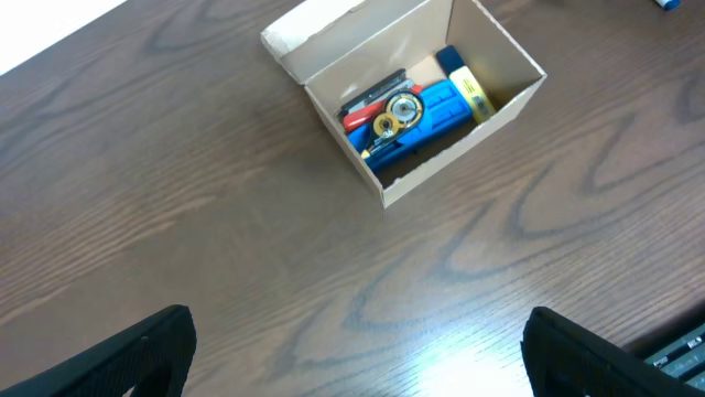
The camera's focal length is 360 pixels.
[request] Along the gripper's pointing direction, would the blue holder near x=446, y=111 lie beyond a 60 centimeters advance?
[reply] no
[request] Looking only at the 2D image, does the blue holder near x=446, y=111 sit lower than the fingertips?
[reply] no
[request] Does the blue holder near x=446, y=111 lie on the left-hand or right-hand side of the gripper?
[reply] right
